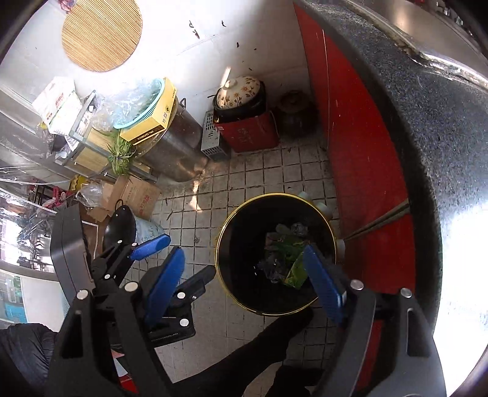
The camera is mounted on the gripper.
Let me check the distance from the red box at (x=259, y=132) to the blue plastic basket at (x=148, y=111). They're about 52.1 cm apart.
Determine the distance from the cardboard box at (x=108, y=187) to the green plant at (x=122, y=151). 46.1 cm
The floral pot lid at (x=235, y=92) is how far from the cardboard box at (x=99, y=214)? My estimate is 121.0 cm.
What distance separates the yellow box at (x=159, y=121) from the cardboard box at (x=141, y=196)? Somewhere around 57.0 cm.
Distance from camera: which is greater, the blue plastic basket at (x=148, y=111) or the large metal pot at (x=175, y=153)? I think the large metal pot.
